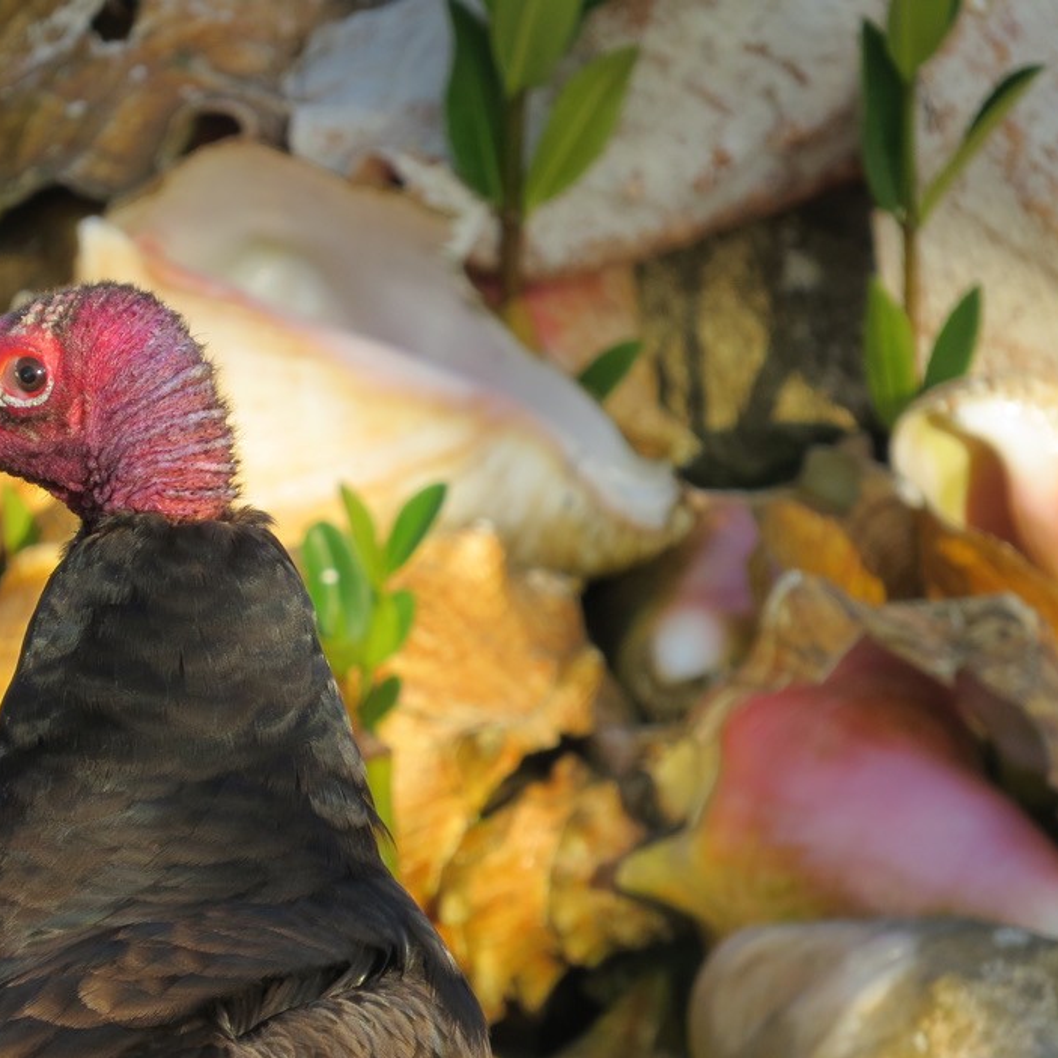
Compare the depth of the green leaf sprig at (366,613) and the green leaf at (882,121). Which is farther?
The green leaf.
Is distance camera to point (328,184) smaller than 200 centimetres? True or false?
True.
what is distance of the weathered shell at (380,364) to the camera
95.7 centimetres.
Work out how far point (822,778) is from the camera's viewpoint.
85.2 centimetres.
